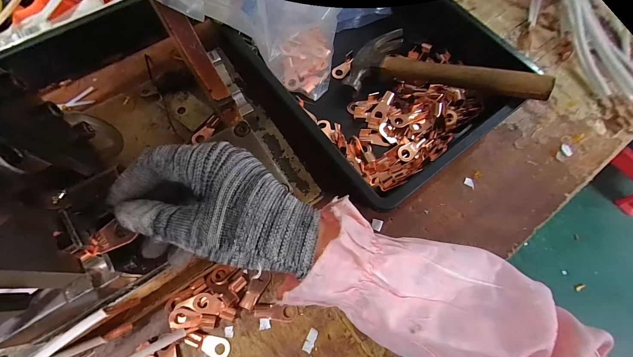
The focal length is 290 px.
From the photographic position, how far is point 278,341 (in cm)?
28.2

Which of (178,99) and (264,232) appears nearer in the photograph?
(264,232)

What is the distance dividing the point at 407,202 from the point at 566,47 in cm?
32.9

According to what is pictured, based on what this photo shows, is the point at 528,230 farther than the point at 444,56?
No

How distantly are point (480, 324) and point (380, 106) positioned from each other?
25.4cm

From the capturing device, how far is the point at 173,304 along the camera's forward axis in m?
0.288

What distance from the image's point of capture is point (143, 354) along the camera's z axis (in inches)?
9.48

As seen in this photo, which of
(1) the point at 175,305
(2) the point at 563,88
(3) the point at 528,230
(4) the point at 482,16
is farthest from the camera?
(4) the point at 482,16

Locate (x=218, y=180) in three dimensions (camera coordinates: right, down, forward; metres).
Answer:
(-0.056, 0.001, 0.165)

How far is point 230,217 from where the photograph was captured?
16.0cm

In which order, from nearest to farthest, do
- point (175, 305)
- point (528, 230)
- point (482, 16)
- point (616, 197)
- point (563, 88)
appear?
point (175, 305) < point (528, 230) < point (563, 88) < point (482, 16) < point (616, 197)

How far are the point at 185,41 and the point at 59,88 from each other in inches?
10.02

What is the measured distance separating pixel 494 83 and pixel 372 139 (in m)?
0.139

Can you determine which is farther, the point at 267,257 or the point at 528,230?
the point at 528,230

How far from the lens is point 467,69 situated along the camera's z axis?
31.3 cm

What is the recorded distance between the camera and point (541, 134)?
365mm

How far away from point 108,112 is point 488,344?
1.417ft

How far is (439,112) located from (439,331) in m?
0.252

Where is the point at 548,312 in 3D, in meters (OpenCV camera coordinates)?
(0.150, 0.087, 0.186)

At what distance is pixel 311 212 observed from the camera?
0.183m

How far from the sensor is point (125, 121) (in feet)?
1.138

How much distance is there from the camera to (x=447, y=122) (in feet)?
1.164

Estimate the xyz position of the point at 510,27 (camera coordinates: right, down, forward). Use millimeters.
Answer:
(287, -223, 426)
